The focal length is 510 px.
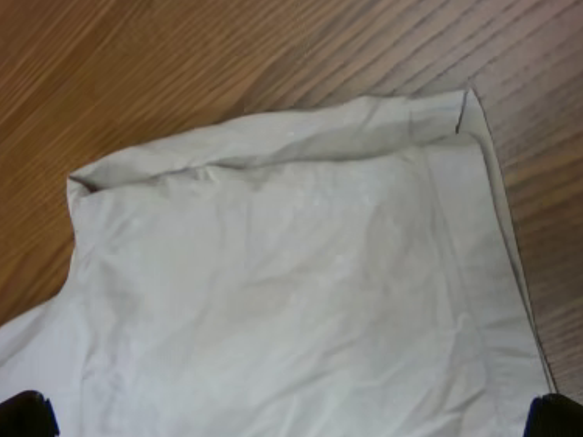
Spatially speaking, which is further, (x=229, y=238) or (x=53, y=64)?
(x=53, y=64)

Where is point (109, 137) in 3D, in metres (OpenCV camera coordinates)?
(-0.131, -0.058, 0.363)

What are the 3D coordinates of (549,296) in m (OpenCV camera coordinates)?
(0.140, 0.042, 0.272)

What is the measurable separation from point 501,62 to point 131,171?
0.24 meters

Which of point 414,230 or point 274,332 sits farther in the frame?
point 274,332

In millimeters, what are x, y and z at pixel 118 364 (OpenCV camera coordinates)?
(-137, 116, 394)

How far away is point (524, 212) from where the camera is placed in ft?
0.89

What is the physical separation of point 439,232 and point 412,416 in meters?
0.12

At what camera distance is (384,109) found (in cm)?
28.6

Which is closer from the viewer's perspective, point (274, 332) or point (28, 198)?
point (274, 332)

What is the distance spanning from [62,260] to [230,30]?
225 millimetres

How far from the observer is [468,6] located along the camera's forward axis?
0.27 metres

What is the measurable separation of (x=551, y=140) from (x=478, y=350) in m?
0.12

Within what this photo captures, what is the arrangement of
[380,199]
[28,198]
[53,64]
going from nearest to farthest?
[380,199], [53,64], [28,198]

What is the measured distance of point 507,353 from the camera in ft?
0.94

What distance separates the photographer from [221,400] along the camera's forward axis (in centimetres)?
36.4

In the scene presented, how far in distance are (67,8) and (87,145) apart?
0.10 metres

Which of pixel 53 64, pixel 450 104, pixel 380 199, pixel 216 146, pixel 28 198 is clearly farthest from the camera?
pixel 28 198

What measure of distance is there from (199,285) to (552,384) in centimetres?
22.9

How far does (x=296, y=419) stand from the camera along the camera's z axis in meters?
0.34

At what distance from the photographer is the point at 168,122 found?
343 millimetres

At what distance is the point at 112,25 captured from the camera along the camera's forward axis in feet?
1.14

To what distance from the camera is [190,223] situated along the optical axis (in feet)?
1.14
